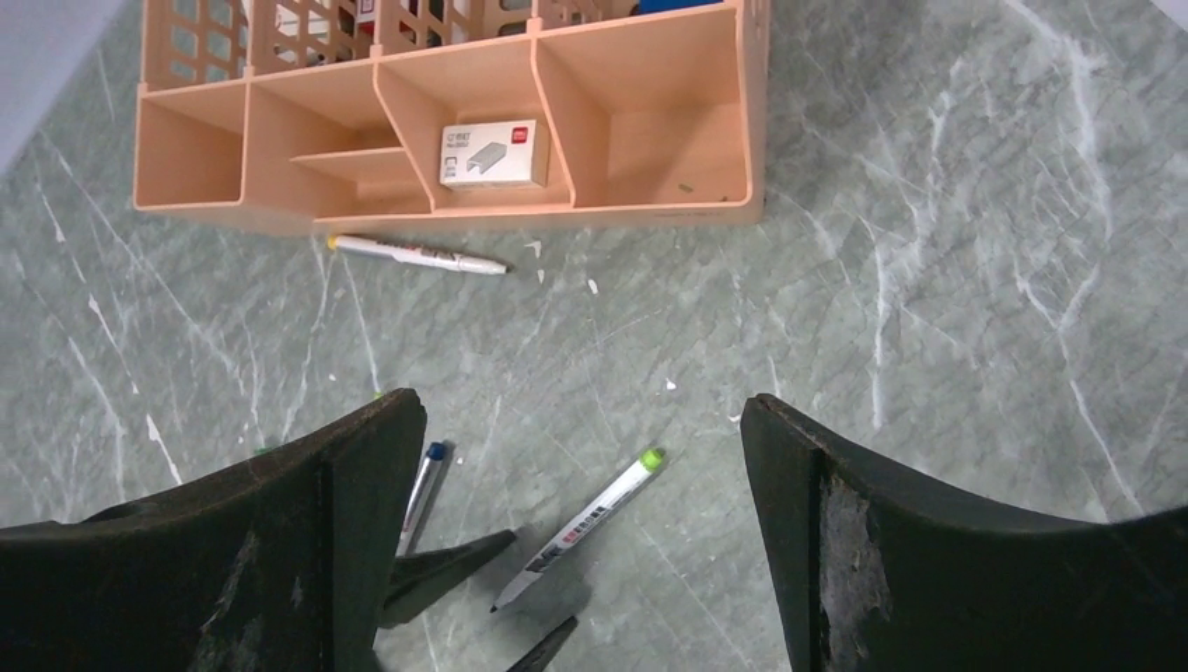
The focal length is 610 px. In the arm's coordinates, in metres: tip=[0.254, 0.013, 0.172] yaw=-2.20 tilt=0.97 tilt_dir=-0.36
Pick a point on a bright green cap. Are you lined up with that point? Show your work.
Bright green cap: at (653, 455)
Going straight down, the gripper lands at: (715, 386)
Offset right in the image ≈ -0.030 m
Offset up in the image ≈ -0.035 m
Image right, in the arm's axes = (cos(yaw), sin(yaw)) = (cos(-2.20), sin(-2.20)) = (-0.589, -0.808)
Image up, in the arm's axes = (-sin(yaw), cos(yaw)) = (0.808, -0.589)
Move = offset right × image right + offset up × image up = -0.030 × (-0.589, -0.808) + (-0.035) × (0.808, -0.589) = (-0.011, 0.045) m
Target = tip + move = (0.254, 0.013) + (-0.011, 0.045) = (0.243, 0.058) m
Length of the move = √((-0.011)² + 0.045²) = 0.046 m
Lined up (within 0.02 m)? 0.046 ≥ 0.02, so no
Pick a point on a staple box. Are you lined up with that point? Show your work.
Staple box: at (492, 153)
Going straight down, the gripper lands at: (715, 386)
Offset right in the image ≈ -0.101 m
Offset up in the image ≈ 0.115 m
Image right, in the arm's axes = (cos(yaw), sin(yaw)) = (cos(-2.20), sin(-2.20)) = (-0.589, -0.808)
Image up, in the arm's axes = (-sin(yaw), cos(yaw)) = (0.808, -0.589)
Move = offset right × image right + offset up × image up = -0.101 × (-0.589, -0.808) + 0.115 × (0.808, -0.589) = (0.152, 0.014) m
Target = tip + move = (0.254, 0.013) + (0.152, 0.014) = (0.406, 0.027) m
Length of the move = √(0.152² + 0.014²) = 0.153 m
Lined up (within 0.02 m)? 0.153 ≥ 0.02, so no
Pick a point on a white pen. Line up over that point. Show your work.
White pen: at (402, 252)
Going straight down, the gripper lands at: (715, 386)
Offset right in the image ≈ -0.183 m
Offset up in the image ≈ 0.077 m
Image right, in the arm's axes = (cos(yaw), sin(yaw)) = (cos(-2.20), sin(-2.20)) = (-0.589, -0.808)
Image up, in the arm's axes = (-sin(yaw), cos(yaw)) = (0.808, -0.589)
Move = offset right × image right + offset up × image up = -0.183 × (-0.589, -0.808) + 0.077 × (0.808, -0.589) = (0.170, 0.103) m
Target = tip + move = (0.254, 0.013) + (0.170, 0.103) = (0.424, 0.116) m
Length of the move = √(0.170² + 0.103²) = 0.199 m
Lined up to begin with (within 0.02 m)? 0.199 ≥ 0.02, so no
